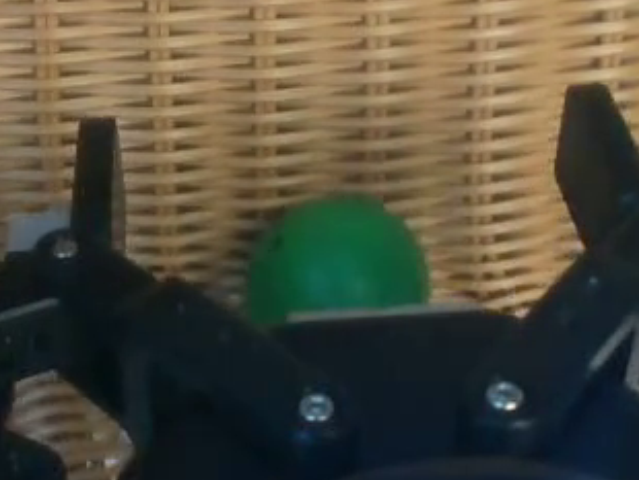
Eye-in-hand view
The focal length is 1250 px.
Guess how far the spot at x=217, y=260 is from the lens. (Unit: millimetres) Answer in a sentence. The depth of the spot at x=217, y=260 is 315 millimetres.
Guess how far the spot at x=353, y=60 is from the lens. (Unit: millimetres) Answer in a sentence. The depth of the spot at x=353, y=60 is 303 millimetres.
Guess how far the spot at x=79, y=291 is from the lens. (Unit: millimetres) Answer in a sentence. The depth of the spot at x=79, y=291 is 170 millimetres.
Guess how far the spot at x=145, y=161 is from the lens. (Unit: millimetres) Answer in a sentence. The depth of the spot at x=145, y=161 is 302 millimetres.
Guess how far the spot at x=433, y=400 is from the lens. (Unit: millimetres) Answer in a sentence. The depth of the spot at x=433, y=400 is 144 millimetres.
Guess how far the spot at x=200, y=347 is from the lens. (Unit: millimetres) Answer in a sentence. The depth of the spot at x=200, y=347 is 148 millimetres.
